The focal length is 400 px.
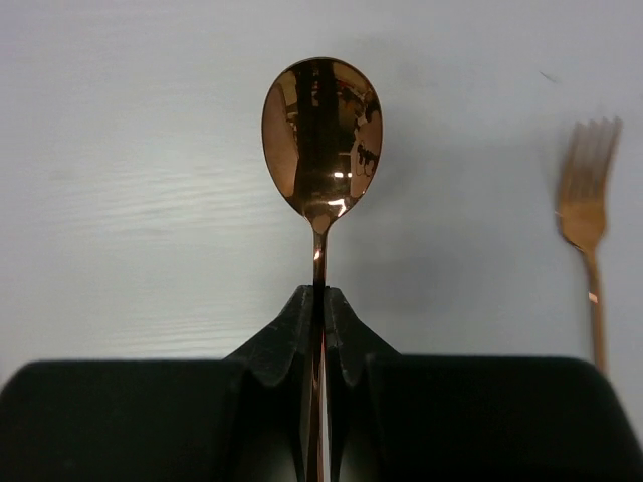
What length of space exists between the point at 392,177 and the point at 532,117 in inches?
2.78

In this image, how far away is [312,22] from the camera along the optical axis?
0.579ft

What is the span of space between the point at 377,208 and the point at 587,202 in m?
0.10

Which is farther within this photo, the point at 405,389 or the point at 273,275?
the point at 273,275

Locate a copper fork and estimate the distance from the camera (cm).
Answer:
[588,201], 18.4 cm

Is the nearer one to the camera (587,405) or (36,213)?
(587,405)

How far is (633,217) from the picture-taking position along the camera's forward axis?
0.19 m

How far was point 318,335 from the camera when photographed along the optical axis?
0.333 ft

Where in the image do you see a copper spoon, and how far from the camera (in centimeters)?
(322, 136), 13.3 centimeters

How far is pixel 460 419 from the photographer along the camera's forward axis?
0.100 ft

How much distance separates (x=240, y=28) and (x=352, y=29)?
0.05 metres

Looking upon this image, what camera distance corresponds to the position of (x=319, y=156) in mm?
135

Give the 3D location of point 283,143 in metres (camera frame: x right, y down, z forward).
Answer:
(-0.012, -0.033, 0.135)

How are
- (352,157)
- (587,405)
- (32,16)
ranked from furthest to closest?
1. (32,16)
2. (352,157)
3. (587,405)

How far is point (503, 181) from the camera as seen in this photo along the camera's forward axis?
7.30 inches

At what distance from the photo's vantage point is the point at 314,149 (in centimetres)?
13.4

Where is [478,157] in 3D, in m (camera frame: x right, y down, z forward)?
(0.075, -0.038, 0.184)

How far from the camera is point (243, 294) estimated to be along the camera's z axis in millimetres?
191

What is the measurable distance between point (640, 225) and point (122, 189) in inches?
9.74
